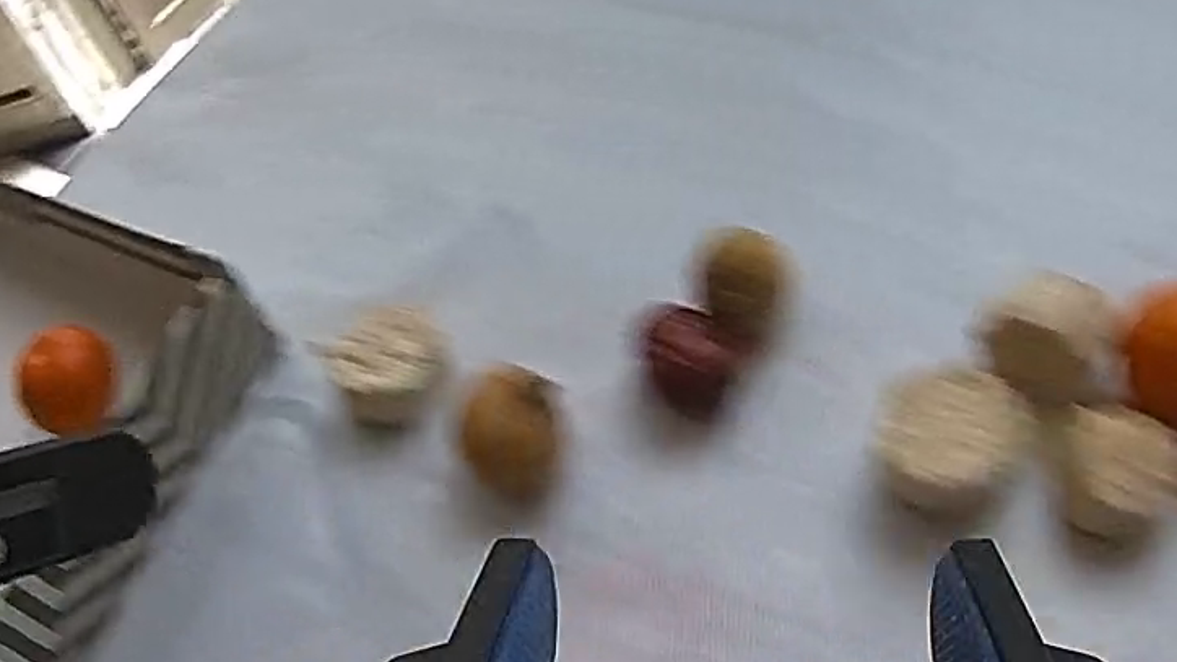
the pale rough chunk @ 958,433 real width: 3.1 cm
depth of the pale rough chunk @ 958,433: 20.0 cm
